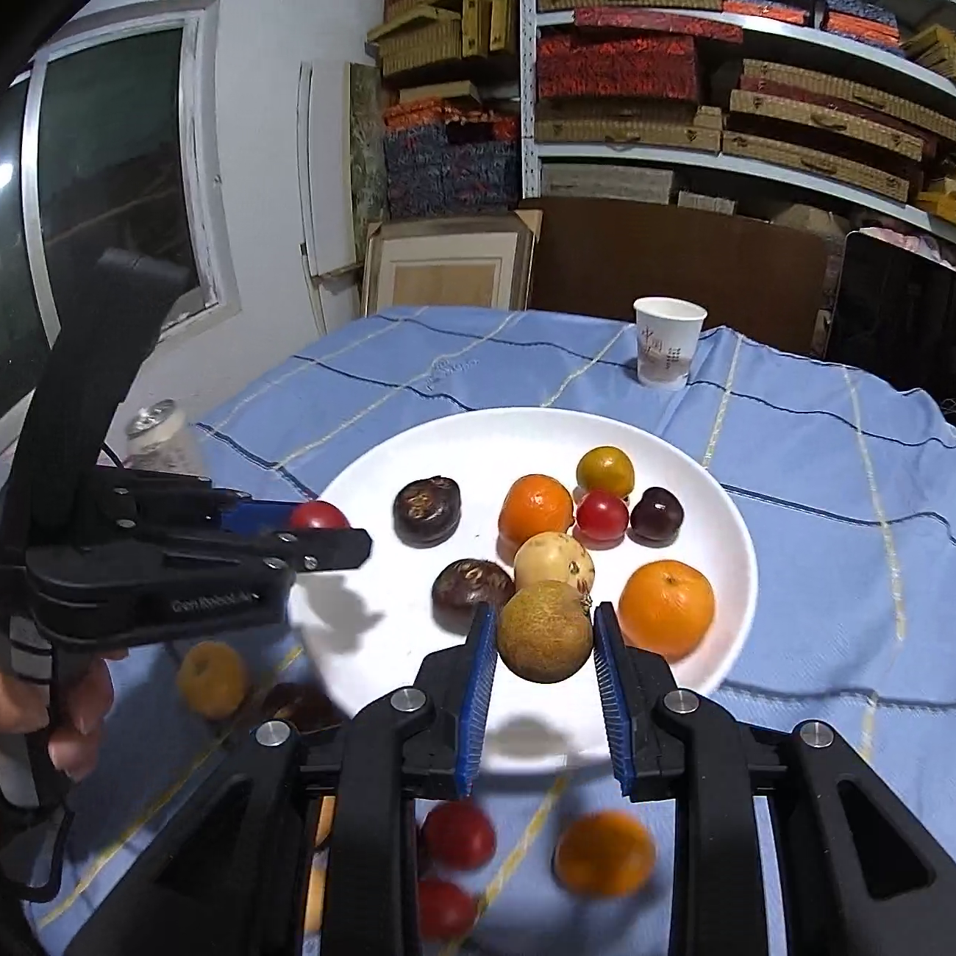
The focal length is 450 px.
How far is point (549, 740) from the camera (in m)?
0.172
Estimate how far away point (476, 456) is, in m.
0.325
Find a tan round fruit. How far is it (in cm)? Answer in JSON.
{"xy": [545, 629], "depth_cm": 10.9}
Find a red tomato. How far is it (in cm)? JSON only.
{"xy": [459, 835], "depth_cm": 13.3}
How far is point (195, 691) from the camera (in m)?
0.163
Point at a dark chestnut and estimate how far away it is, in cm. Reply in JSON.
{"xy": [426, 509], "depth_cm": 26.3}
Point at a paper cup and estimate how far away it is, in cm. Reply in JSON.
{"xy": [668, 323], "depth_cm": 39.2}
